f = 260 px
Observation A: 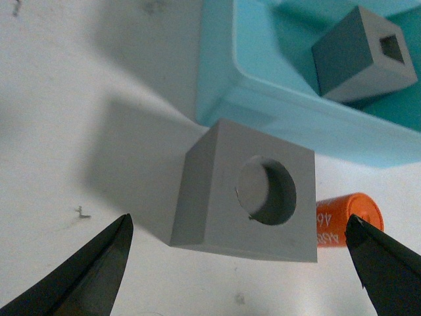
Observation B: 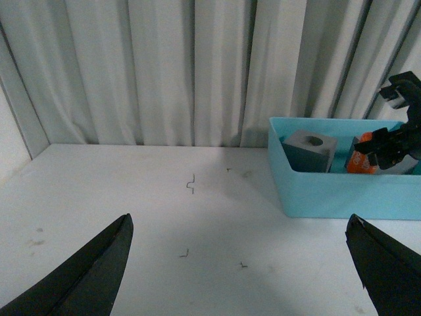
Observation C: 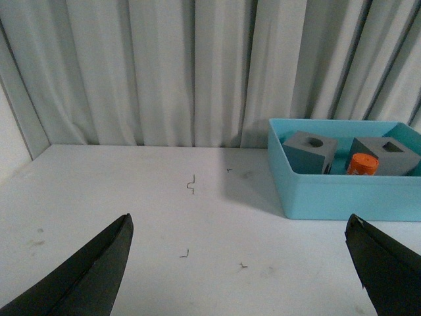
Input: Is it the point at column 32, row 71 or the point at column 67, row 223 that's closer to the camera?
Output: That's the point at column 67, row 223.
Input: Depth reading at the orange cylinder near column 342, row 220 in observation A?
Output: Close to 22.1 centimetres.
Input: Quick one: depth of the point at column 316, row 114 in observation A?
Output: Somewhere near 22.6 centimetres.
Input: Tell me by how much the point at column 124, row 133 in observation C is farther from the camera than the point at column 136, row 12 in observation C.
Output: Around 15.7 centimetres deeper.
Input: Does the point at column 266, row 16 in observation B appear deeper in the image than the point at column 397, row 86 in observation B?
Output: yes
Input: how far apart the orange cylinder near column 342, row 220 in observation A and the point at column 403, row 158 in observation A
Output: roughly 17.8 centimetres
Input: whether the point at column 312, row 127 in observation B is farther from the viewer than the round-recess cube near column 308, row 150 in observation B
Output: yes
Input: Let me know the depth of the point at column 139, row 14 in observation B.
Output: Estimated at 51.0 centimetres.
